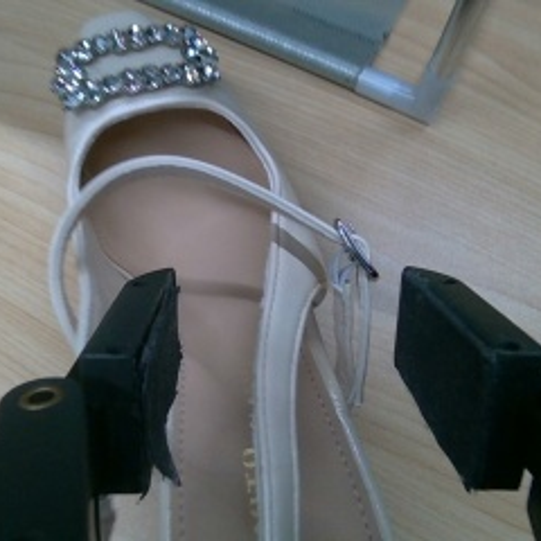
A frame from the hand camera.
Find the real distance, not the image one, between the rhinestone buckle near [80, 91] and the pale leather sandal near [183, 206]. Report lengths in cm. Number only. 5.3
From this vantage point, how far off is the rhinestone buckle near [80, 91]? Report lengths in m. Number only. 0.164
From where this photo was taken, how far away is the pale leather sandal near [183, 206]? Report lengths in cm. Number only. 18.7
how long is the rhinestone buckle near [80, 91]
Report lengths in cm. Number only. 5.5
